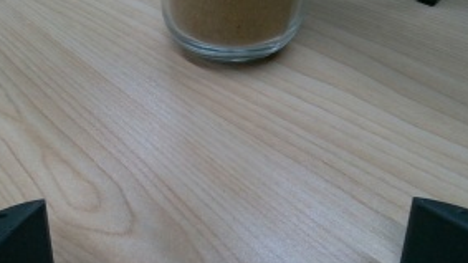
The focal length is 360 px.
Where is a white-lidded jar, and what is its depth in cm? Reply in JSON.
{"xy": [232, 19], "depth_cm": 14.3}
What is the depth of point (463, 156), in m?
0.13
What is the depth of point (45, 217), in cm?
8.2
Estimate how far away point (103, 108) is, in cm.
14.8
